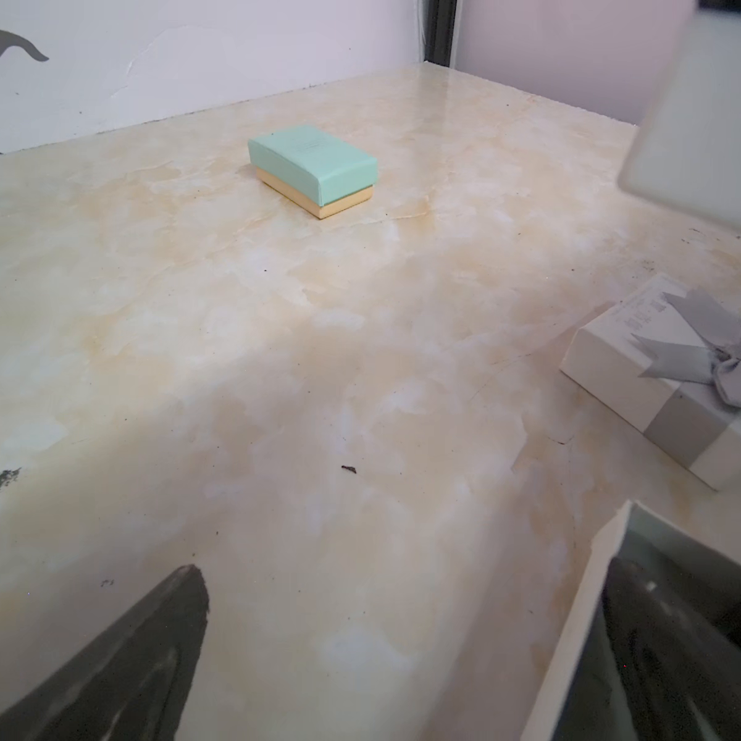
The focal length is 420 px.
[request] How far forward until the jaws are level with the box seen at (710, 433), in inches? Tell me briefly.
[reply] 2.6 in in the pointing direction.
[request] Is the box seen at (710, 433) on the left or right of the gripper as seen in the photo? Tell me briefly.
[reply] The answer is right.
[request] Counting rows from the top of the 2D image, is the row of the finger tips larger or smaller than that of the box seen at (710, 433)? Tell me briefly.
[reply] The row number is larger for the finger tips.
